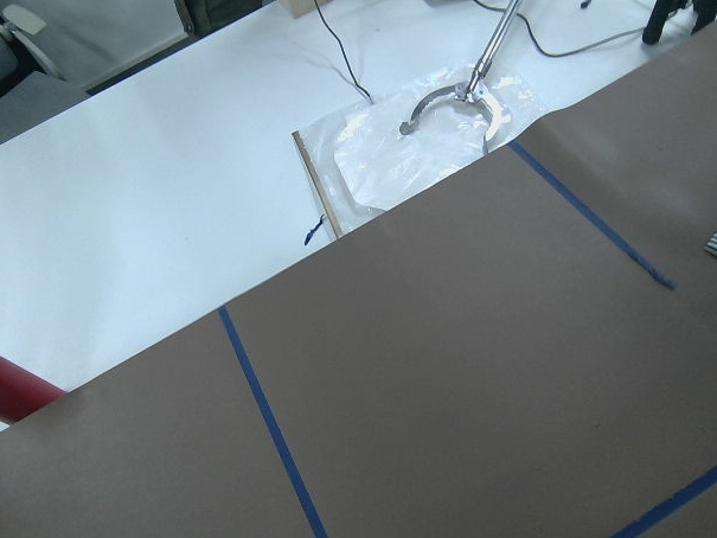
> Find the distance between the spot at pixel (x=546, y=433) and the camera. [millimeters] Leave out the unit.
494
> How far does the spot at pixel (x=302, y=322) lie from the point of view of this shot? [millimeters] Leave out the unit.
608
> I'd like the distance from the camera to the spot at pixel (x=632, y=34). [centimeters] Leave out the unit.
88.7
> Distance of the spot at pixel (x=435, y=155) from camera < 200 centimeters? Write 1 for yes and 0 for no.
1
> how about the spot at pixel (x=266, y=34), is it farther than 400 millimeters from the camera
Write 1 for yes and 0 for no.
1
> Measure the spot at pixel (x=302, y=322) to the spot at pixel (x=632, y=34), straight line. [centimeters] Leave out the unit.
71.9
